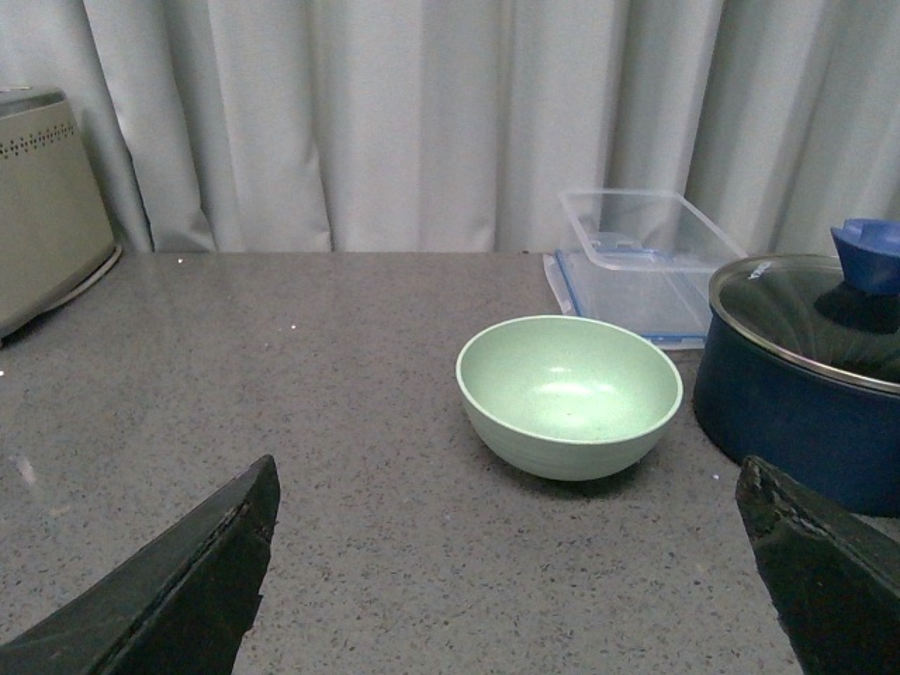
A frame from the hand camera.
The forward distance from the fingertips along the gripper's pointing direction to the dark blue lidded pot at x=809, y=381 is 6.9in.
Aligning the TCP with the green bowl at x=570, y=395 requires a shift to the right.
To reach the dark blue lidded pot, the hand has to go right.
Depth-wise, along the approach, the green bowl lies in front of the fingers by 10.0in.
